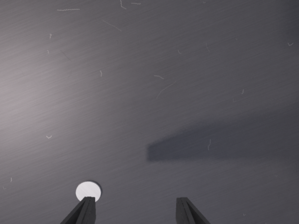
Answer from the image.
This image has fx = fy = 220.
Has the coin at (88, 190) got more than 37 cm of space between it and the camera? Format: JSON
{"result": false}

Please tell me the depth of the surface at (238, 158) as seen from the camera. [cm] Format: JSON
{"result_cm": 18.8}

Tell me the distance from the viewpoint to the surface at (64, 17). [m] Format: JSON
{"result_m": 0.149}

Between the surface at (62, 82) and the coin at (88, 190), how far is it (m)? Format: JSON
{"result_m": 0.090}

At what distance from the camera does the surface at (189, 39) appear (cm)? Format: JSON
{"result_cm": 16.2}

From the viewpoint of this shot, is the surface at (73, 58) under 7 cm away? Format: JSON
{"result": false}

